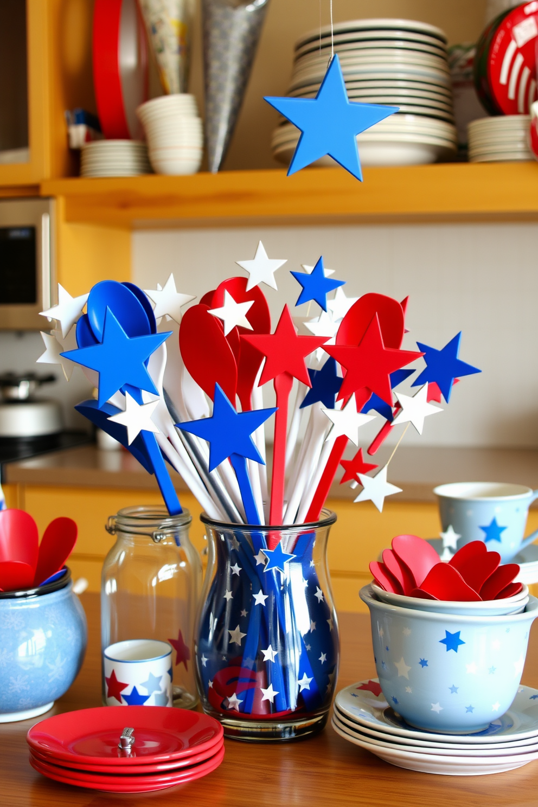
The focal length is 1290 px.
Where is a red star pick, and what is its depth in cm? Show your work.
Position in the image: (370, 363)
Edges: (346, 370), (423, 353)
Size in pixels = sqrt((423 - 346)^2 + (370 - 353)^2) = 79 px
Real size ≈ 7.3 cm
Distance from the camera = focal length * real size / size in pixels = 1290 * 7.3 / 79 = 119.2 cm
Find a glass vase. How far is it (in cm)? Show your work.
Position in the image: (267, 629)
Edges: (267, 527), (267, 739)
Size in pixels = 739 - 527 = 212 px
Real size ≈ 20.5 cm
Distance from the camera = focal length * real size / size in pixels = 1290 * 20.5 / 212 = 124.7 cm
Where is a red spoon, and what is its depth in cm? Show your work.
Position in the image: (55, 548)
Edges: (37, 585), (69, 518)
Size in pixels = sqrt((69 - 37)^2 + (585 - 518)^2) = 74 px
Real size ≈ 8.0 cm
Distance from the camera = focal length * real size / size in pixels = 1290 * 8.0 / 74 = 139.5 cm
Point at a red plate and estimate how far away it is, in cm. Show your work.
Position in the image: (109, 727)
Edges: (26, 738), (222, 732)
Size in pixels = sqrt((222 - 26)^2 + (738 - 732)^2) = 196 px
Real size ≈ 18.4 cm
Distance from the camera = focal length * real size / size in pixels = 1290 * 18.4 / 196 = 121.1 cm
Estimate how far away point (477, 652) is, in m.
1.173
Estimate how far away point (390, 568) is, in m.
1.252
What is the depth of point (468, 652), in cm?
117.2
